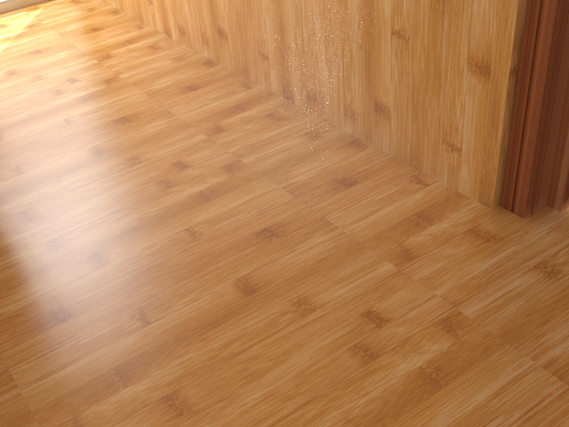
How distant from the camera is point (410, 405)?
4.44ft

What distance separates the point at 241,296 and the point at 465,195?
2.17 ft

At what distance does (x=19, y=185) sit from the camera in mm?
2082

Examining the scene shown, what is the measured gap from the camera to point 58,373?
1461 mm

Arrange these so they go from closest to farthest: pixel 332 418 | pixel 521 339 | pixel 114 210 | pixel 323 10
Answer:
pixel 332 418
pixel 521 339
pixel 114 210
pixel 323 10

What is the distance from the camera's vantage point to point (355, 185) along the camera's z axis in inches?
77.7

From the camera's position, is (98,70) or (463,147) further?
(98,70)

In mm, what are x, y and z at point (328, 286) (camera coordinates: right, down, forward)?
(96, 164, 1637)

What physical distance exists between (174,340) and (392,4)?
99 cm

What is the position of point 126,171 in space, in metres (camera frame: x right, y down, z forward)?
(-0.47, -0.12, 2.11)

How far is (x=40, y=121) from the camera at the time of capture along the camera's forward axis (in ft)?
7.94

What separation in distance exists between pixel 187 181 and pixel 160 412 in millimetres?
823

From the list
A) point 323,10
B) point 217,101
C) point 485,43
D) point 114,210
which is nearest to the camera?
point 485,43

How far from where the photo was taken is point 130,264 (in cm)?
174

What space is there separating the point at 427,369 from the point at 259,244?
21.2 inches

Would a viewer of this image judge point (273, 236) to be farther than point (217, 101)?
No

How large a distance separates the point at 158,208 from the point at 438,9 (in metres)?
0.86

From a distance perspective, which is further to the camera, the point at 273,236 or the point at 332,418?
the point at 273,236

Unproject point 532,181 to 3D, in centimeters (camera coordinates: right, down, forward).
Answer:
(58, -7, 176)

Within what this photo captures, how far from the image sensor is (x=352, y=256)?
1721 millimetres

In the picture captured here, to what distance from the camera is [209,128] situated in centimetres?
229

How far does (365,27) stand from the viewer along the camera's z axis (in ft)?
6.44

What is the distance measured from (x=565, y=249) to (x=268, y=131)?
94 cm
